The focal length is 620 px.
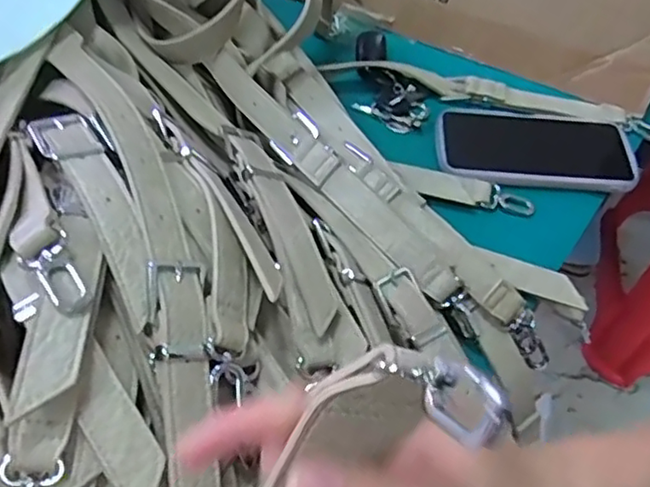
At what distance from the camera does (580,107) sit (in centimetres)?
56.8

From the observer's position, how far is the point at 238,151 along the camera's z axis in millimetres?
409

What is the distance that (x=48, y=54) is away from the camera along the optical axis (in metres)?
0.459

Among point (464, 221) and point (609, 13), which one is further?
point (609, 13)

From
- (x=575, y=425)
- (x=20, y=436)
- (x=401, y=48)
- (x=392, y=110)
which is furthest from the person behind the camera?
(x=575, y=425)

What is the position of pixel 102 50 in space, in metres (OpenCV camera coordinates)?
(-0.173, -0.151, 0.494)

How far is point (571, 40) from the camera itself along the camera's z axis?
1.985 ft

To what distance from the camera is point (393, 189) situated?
16.96 inches

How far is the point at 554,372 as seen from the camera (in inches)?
47.57

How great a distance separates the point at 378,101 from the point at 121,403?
1.256 ft

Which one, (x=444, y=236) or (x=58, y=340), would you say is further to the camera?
(x=444, y=236)

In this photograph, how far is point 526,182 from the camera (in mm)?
510

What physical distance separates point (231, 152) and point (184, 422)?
186 millimetres

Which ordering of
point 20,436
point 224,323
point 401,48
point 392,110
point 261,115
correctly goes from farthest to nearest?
point 401,48
point 392,110
point 261,115
point 224,323
point 20,436

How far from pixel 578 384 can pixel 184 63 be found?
1016 millimetres

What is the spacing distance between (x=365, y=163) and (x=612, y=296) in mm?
953

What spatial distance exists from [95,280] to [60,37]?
266mm

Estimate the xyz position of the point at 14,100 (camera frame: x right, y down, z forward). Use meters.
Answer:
(-0.203, -0.094, 0.418)

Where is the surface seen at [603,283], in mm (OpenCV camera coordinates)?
(575, 84, 1243)

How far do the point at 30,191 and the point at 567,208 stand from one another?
0.402 m

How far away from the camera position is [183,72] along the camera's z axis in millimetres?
515

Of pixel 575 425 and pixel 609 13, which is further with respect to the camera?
pixel 575 425

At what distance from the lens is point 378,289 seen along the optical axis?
15.57 inches
